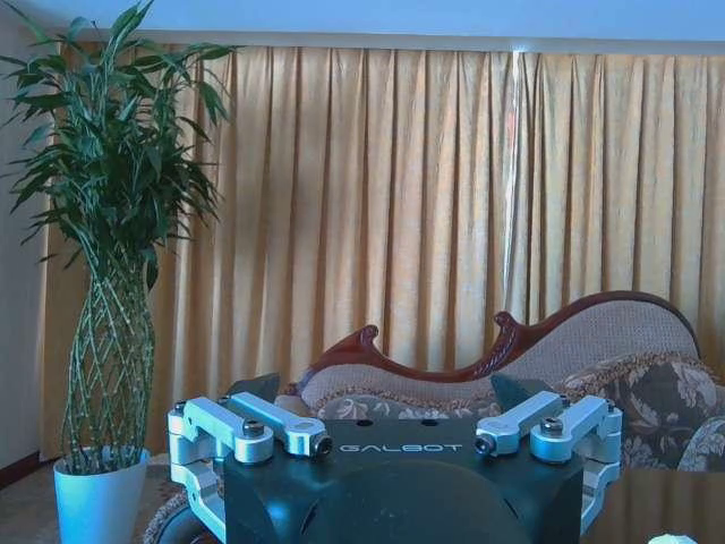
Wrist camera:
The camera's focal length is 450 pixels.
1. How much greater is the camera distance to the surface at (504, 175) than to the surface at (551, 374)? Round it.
about 0.6m
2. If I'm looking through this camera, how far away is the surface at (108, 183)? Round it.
about 1.6m
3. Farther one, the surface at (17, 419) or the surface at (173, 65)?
the surface at (17, 419)
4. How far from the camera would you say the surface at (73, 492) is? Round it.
about 1.6m
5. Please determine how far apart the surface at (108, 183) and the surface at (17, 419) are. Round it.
about 1.5m
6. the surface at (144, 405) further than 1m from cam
yep
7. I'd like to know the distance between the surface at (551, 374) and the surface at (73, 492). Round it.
about 1.9m
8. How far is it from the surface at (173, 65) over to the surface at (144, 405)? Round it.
about 1.4m
